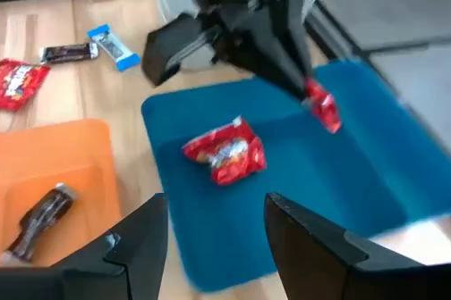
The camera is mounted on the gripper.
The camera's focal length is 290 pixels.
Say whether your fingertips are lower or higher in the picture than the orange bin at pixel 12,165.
Lower.
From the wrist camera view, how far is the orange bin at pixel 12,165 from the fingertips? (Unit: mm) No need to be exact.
Approximately 258 millimeters.
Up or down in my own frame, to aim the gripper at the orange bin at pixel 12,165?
Down.
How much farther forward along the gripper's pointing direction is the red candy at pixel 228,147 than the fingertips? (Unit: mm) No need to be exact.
Approximately 200 millimeters.
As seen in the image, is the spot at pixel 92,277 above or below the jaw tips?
Below.
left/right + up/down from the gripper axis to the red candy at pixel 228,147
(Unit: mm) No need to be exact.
Right 22 millimeters, down 42 millimeters.
